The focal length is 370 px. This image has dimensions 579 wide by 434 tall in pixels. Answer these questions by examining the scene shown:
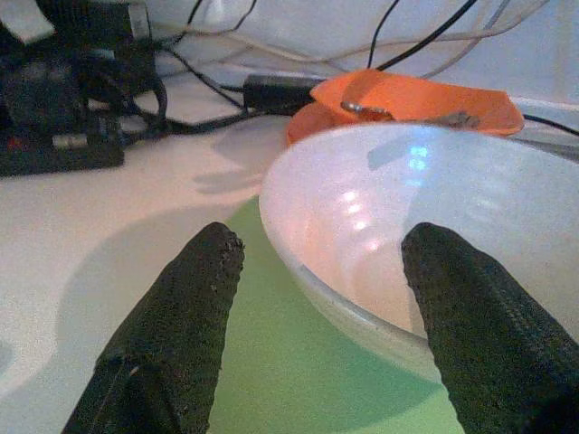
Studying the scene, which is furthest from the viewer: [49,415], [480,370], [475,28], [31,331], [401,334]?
[475,28]

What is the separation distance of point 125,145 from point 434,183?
10.73 inches

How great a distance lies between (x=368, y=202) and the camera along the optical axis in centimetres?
20.0

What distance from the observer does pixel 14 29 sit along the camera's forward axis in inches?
14.44

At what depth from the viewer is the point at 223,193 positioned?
0.29m

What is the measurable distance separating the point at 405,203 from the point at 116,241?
0.18m

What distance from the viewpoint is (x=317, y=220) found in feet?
0.59

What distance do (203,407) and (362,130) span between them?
0.16 metres

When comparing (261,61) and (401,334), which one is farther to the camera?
(261,61)

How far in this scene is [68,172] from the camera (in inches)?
11.91

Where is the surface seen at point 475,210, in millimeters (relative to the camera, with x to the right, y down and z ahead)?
(99, -4, 201)

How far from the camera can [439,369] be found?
78 millimetres

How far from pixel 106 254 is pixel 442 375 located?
203 mm

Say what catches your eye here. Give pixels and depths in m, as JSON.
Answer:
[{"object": "metal utensil", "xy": [366, 110], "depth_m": 0.283}]

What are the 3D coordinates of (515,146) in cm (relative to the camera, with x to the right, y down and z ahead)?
(11.3, -3.6, 18.6)

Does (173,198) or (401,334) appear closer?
(401,334)

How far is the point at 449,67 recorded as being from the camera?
1.512ft

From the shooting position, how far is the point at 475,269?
7.5cm
